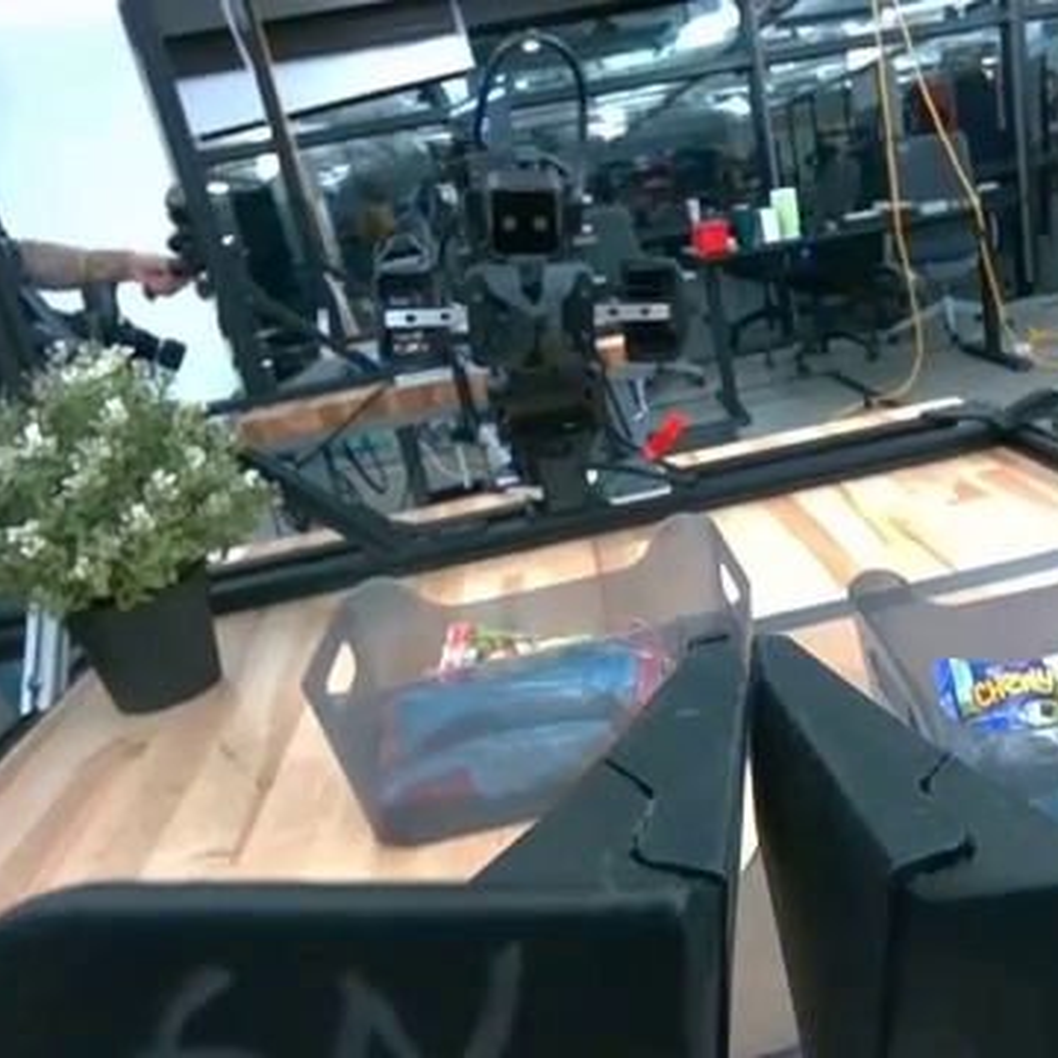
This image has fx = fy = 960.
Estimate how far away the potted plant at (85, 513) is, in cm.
53.4
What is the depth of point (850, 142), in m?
4.586
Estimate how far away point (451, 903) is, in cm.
3.5
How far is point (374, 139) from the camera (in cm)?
452.7
